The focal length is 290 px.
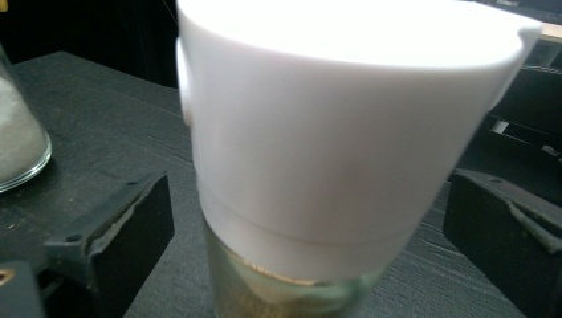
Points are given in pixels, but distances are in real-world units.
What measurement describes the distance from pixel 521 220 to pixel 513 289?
18 mm

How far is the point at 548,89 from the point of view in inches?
26.14

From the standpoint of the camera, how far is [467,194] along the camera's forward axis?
8.2cm

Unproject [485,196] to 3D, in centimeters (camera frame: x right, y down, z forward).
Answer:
(5.5, 1.0, 7.6)

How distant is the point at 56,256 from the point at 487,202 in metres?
0.101

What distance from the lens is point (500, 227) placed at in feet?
0.239

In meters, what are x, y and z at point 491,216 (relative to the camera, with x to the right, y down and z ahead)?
(0.055, 0.015, 0.075)

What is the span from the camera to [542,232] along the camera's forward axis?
0.064 metres

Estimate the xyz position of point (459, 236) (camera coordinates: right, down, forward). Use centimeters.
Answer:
(5.4, 2.3, 8.6)

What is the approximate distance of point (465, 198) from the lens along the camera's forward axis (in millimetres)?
83

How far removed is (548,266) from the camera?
6.2 cm

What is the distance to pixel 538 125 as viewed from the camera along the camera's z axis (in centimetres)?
71.8

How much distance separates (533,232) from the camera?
6.5 centimetres

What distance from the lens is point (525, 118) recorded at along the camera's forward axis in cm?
72.1
